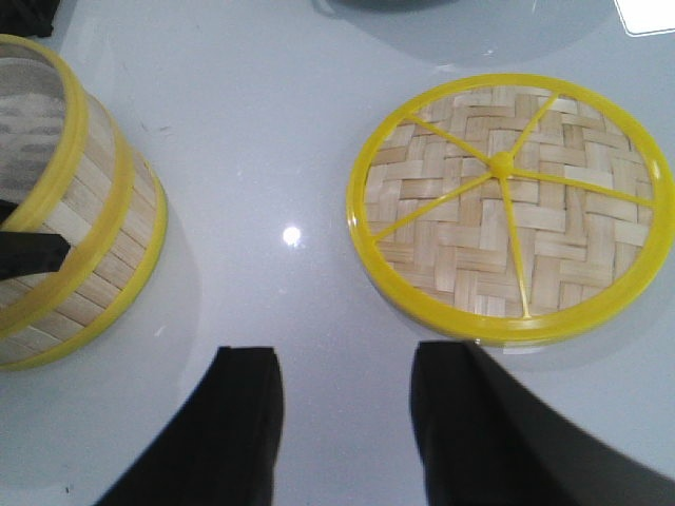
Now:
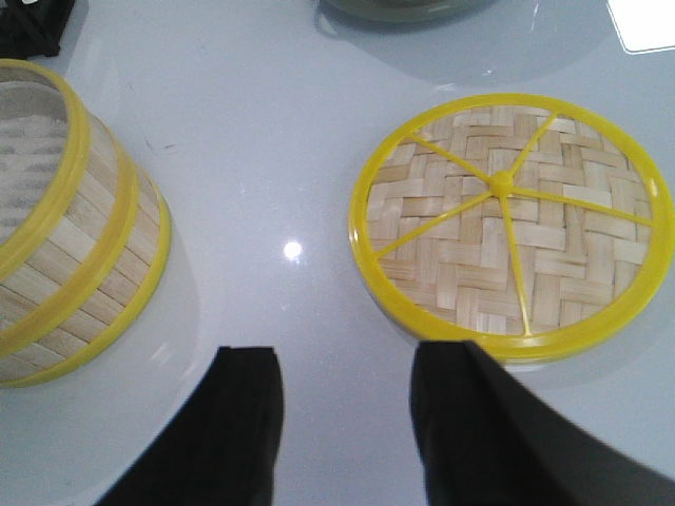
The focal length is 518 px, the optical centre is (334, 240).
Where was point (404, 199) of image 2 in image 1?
[403, 181]
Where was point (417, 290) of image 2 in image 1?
[415, 273]
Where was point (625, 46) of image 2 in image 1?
[627, 29]
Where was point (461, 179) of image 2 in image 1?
[461, 161]
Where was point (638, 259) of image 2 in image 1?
[639, 241]
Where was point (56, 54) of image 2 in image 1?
[49, 34]
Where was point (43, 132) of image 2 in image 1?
[36, 113]
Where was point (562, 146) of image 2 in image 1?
[563, 126]
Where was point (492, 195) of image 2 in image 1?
[491, 177]
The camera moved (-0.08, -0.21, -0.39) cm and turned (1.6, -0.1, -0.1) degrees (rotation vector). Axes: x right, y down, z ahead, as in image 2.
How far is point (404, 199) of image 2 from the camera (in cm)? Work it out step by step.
Match in image 1: (403, 181)
Lens distortion: small
With the camera's turn undone = (403, 181) rotated by (-1.6, 0.1, 0.1) degrees = (404, 196)
Disparity in y = 196 - 199 = -3 px, too small to triangulate
Estimated depth ≈ 38.3 cm
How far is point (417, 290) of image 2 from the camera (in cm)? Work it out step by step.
Match in image 1: (415, 273)
Lens distortion: small
With the camera's turn undone = (415, 273) rotated by (-1.6, 0.1, 0.1) degrees = (416, 288)
Disparity in y = 288 - 290 = -2 px, too small to triangulate
Estimated depth ≈ 35.1 cm
